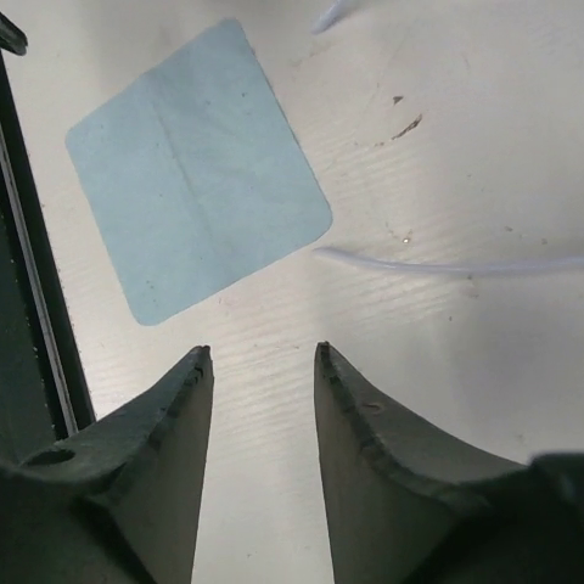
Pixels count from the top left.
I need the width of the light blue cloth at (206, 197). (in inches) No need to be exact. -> around 5 in
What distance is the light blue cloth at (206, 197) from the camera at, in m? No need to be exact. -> around 0.30 m
